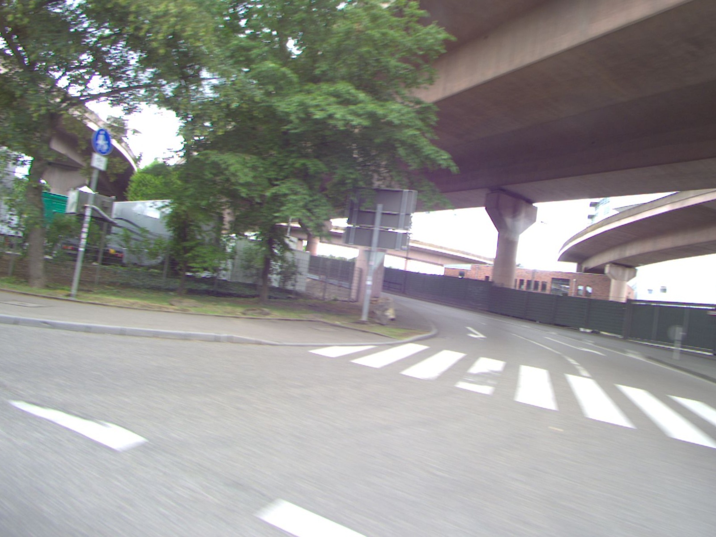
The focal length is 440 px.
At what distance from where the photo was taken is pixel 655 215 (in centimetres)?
4255

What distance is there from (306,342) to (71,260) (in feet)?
41.5

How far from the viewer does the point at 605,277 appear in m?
65.1

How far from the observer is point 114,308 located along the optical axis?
405 inches

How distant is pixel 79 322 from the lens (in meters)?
7.89

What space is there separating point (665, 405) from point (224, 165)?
1174 cm

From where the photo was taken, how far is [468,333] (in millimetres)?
17025

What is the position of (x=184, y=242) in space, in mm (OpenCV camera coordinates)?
(-6799, -969, 17947)

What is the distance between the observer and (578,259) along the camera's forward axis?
74.4 metres

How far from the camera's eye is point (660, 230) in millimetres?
46967

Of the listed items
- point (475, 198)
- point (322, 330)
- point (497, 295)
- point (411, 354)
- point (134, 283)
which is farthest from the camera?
point (475, 198)

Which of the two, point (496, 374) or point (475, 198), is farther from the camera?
point (475, 198)

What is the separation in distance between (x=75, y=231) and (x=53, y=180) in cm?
4707

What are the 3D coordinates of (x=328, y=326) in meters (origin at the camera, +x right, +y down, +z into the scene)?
(-0.83, 1.61, 12.84)

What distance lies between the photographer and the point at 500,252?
121ft

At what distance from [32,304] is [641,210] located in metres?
51.4

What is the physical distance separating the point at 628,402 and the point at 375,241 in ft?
29.6

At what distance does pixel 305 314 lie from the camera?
1541cm

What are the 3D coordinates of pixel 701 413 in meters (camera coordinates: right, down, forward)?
(5.93, 2.40, 7.18)

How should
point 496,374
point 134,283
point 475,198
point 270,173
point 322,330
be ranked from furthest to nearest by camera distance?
point 475,198 → point 134,283 → point 270,173 → point 322,330 → point 496,374

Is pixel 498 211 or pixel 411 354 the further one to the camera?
pixel 498 211

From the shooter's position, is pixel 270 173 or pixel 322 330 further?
pixel 270 173

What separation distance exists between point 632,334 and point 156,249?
26814 millimetres
